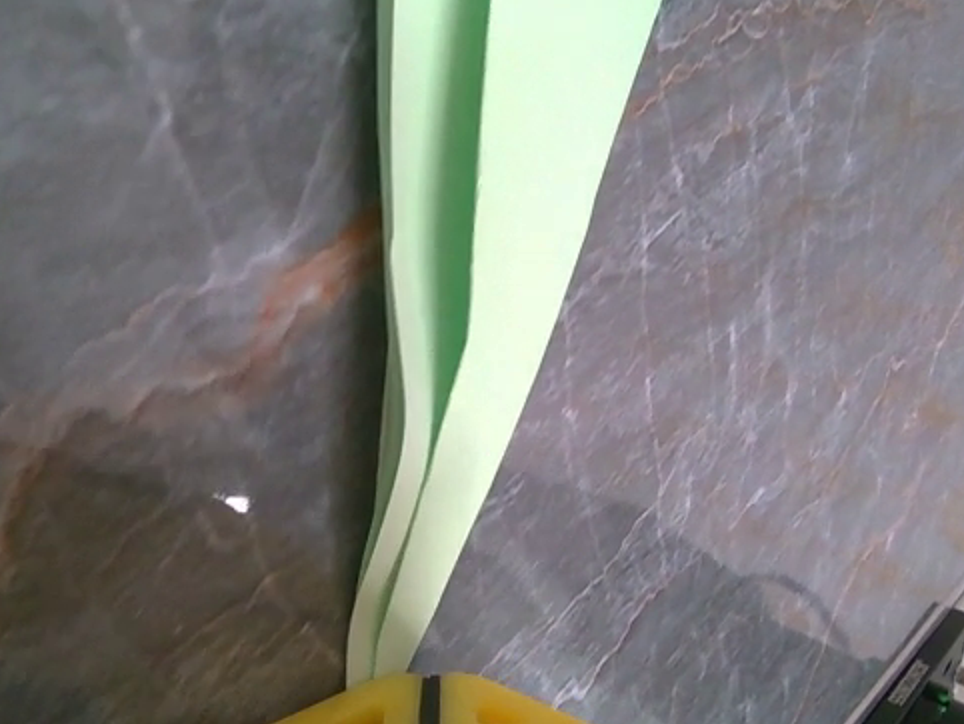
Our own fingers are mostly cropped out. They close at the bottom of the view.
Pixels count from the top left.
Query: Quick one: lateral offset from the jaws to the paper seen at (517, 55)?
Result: About 8 mm right, I think.
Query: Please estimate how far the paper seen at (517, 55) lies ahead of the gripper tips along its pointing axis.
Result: Roughly 14 mm ahead of the tips.
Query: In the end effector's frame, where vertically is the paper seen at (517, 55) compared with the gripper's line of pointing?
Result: You need 71 mm up.
